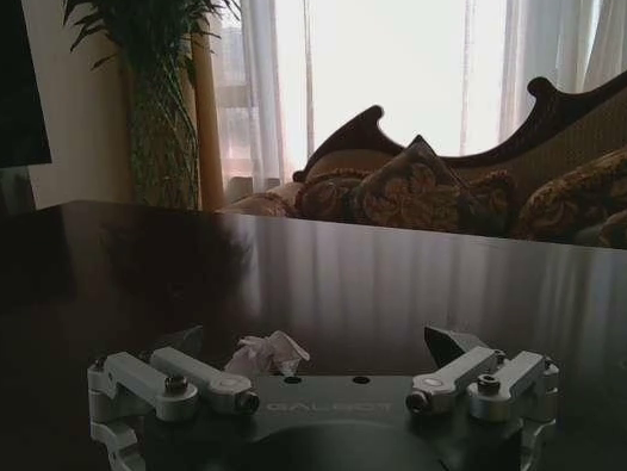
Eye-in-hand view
Is the surface at x=489, y=97 out past 10ft from the camera? Return a boolean. false
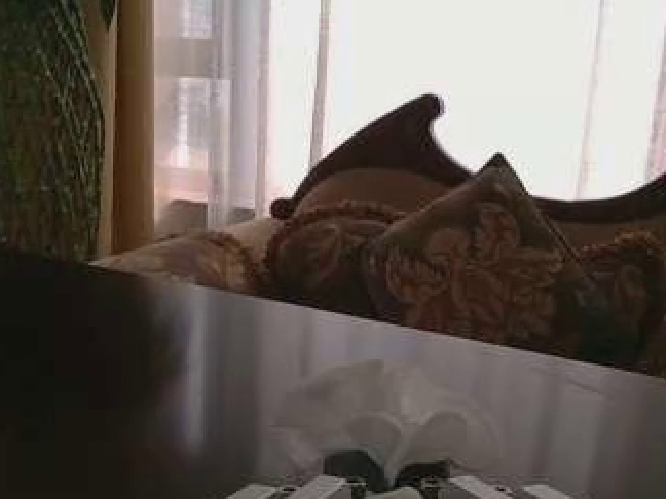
Is the surface at x=545, y=46 out past 2.9ft from the camera? Return a boolean. true
